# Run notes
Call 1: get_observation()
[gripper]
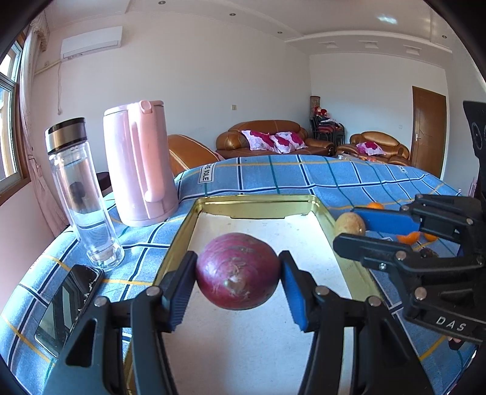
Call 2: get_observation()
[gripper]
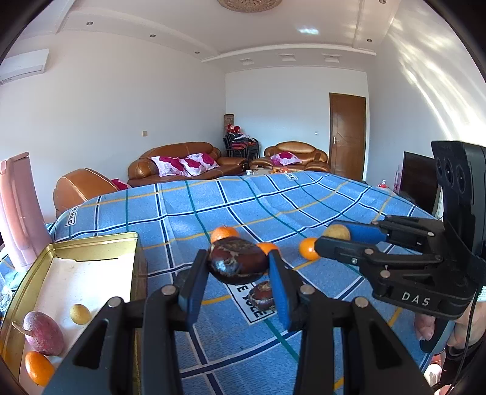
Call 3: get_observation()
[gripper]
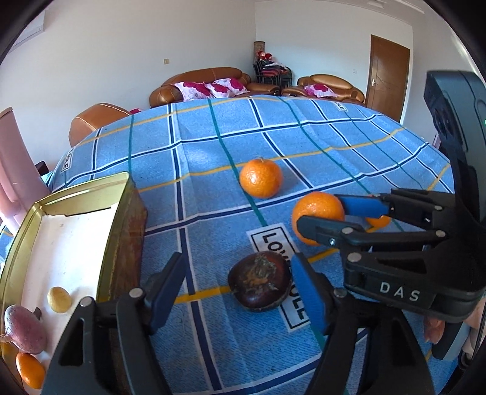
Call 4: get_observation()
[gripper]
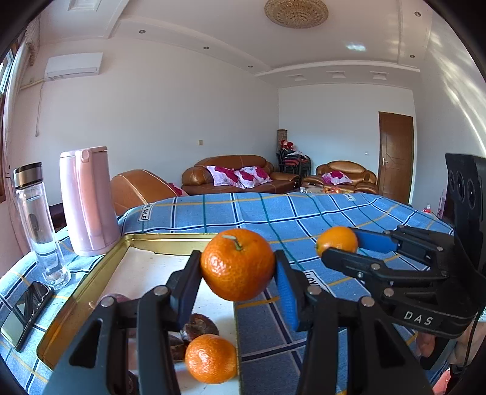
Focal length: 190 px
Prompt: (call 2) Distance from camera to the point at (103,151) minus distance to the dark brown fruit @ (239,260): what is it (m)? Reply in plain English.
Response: Roughly 1.83 m farther from the camera.

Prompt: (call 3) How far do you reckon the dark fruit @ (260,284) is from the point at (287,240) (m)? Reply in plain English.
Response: approx 0.06 m

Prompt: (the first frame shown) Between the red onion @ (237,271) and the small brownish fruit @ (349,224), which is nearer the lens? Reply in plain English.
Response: It's the red onion.

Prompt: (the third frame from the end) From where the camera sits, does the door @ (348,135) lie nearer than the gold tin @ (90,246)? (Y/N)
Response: N.

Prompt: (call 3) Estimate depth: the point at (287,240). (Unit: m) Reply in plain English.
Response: Maybe 0.16 m.

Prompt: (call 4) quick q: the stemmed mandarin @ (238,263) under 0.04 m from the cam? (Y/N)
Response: N.

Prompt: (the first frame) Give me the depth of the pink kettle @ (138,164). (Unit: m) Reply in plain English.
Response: I'd estimate 0.26 m.

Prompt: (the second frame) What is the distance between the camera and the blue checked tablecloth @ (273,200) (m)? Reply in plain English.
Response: Roughly 0.46 m from the viewpoint.

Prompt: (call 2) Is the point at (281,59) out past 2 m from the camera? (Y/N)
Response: Y.

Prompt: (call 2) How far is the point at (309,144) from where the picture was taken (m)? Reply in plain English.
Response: Around 3.84 m.

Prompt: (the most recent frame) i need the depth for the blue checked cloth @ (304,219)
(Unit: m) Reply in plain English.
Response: Close to 0.46 m.

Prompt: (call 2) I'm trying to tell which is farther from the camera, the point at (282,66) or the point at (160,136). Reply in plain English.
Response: The point at (282,66) is further away.

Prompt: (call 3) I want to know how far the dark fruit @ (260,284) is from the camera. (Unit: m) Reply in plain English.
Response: About 0.11 m.

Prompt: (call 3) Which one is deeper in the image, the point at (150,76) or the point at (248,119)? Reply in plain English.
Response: Farther: the point at (150,76)

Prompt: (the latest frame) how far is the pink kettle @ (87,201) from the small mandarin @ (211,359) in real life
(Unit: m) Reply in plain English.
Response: ~0.30 m

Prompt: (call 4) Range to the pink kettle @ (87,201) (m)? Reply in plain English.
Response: 0.24 m from the camera.

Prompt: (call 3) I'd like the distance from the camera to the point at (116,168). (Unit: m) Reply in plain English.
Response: Estimated at 0.25 m.

